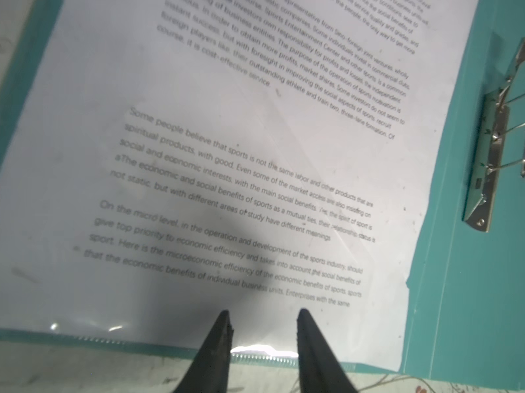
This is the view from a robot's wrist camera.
**Would lifting the metal clip at (x=496, y=113) straight up in the picture leave it on the left side of the image?**
no

**Which direction, left or right, would a camera pan that heads away from the metal clip at (x=496, y=113)?**
left

